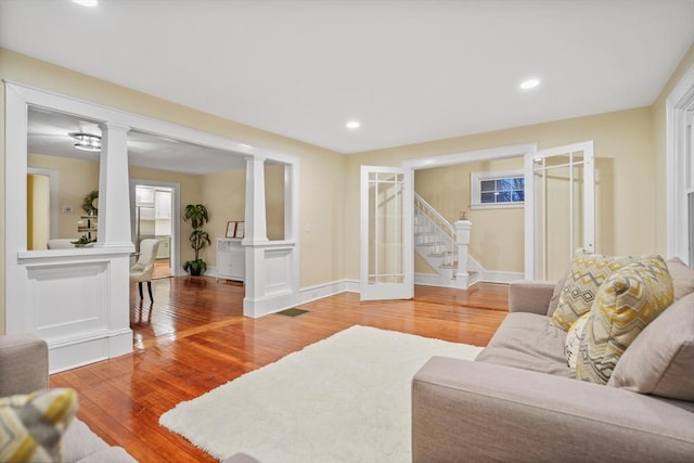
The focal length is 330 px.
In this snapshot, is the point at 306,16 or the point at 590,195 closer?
the point at 306,16

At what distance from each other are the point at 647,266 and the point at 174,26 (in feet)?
9.52

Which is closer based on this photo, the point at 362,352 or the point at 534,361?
the point at 534,361

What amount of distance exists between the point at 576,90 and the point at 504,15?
168 centimetres

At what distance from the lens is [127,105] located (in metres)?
3.06

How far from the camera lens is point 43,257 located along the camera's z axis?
100 inches

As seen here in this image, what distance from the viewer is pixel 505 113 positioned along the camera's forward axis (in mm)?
3807

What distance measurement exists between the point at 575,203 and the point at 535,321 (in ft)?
7.63

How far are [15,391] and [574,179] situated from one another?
4.83m

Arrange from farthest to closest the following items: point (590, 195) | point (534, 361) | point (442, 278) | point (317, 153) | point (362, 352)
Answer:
1. point (442, 278)
2. point (317, 153)
3. point (590, 195)
4. point (362, 352)
5. point (534, 361)

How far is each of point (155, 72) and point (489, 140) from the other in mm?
3990

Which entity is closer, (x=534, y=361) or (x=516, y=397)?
(x=516, y=397)

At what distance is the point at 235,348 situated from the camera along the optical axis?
306cm

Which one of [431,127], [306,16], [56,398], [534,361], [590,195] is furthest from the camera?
[431,127]

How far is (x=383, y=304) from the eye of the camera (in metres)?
4.88

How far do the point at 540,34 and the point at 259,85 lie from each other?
2284 mm

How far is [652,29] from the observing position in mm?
2252

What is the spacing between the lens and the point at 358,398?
2.12 meters

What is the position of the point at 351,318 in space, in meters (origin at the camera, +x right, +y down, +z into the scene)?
(0.06, 1.09, 4.12)

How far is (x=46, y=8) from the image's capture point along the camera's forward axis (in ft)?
6.51

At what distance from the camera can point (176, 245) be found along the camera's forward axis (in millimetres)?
7699

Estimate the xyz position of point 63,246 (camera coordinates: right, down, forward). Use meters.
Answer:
(-4.13, 0.22, 4.77)

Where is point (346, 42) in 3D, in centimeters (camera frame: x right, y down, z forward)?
(0, -135, 236)
